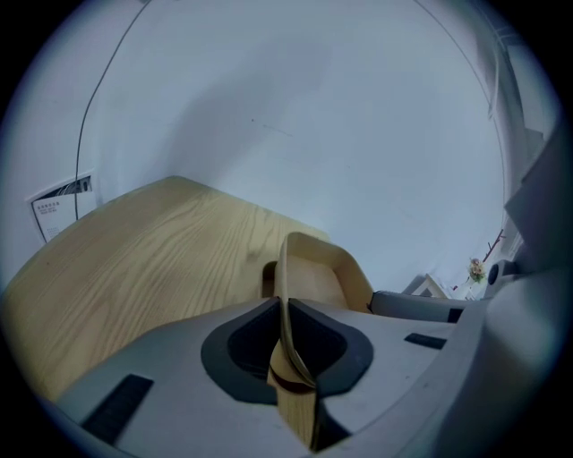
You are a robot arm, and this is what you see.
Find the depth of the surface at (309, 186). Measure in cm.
~42.6 centimetres
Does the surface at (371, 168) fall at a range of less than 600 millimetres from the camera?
yep
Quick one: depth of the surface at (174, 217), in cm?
~23.2 centimetres
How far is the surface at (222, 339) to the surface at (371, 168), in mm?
~539 millimetres
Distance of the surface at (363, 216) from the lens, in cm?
~48.0 centimetres
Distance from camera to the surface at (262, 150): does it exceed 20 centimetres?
yep
